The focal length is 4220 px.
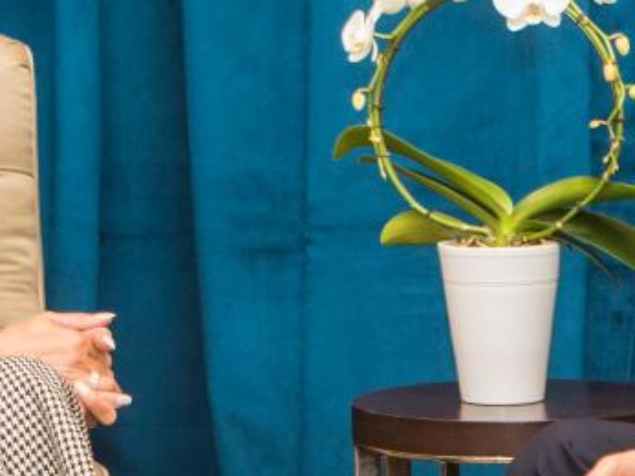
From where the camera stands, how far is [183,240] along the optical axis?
6497mm

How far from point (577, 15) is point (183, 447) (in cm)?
181

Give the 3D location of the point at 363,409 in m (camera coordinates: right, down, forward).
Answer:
(0.05, 0.19, 4.72)

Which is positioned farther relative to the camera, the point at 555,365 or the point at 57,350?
the point at 555,365

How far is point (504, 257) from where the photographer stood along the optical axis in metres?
4.72

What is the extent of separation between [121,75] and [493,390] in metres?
1.79

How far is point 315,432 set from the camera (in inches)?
244

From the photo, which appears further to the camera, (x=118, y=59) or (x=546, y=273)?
(x=118, y=59)

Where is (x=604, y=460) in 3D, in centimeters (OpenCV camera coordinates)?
(26, 20, 380)

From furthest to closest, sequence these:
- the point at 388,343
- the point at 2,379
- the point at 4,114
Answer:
1. the point at 388,343
2. the point at 4,114
3. the point at 2,379

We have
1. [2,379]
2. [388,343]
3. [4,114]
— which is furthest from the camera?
[388,343]

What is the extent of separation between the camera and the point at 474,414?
4625 millimetres

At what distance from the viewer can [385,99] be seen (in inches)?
239

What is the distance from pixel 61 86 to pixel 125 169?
0.25 meters

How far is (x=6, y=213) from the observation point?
5100 mm

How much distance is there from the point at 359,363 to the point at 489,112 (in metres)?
0.42

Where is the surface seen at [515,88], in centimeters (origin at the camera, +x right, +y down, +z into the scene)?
(28, -21, 603)

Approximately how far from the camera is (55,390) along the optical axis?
13.9 feet

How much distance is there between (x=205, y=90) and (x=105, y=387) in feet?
5.94

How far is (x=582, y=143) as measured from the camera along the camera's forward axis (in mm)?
5776

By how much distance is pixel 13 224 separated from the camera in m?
5.11

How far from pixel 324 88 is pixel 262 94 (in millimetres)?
182

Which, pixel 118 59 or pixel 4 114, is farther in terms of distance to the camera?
pixel 118 59
